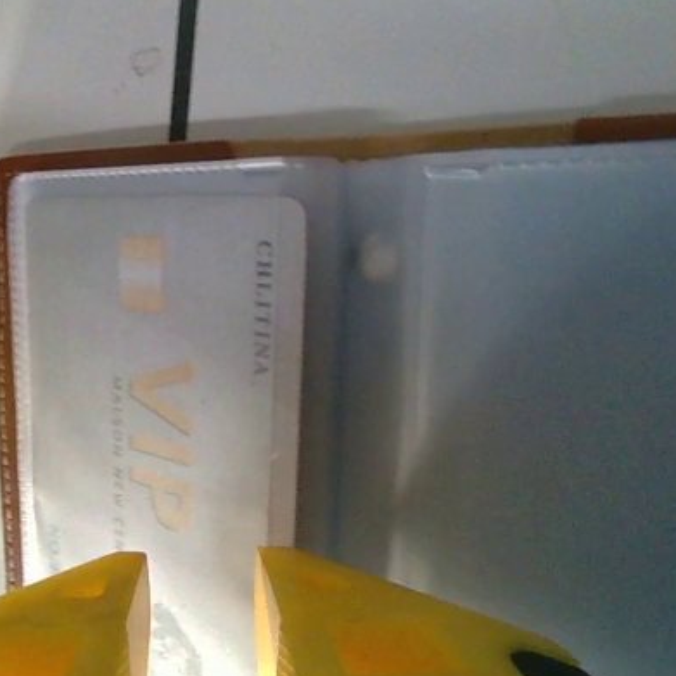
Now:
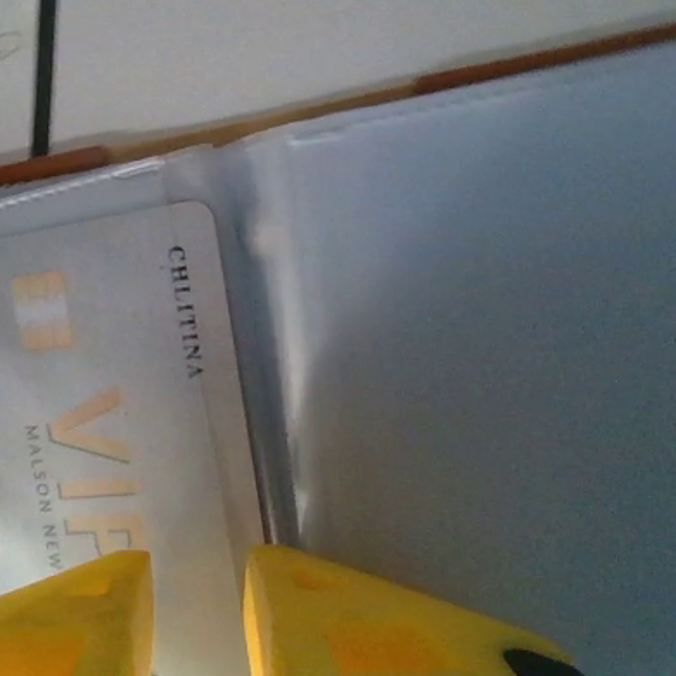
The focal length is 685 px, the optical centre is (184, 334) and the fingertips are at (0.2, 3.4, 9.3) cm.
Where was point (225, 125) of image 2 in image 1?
[359, 136]
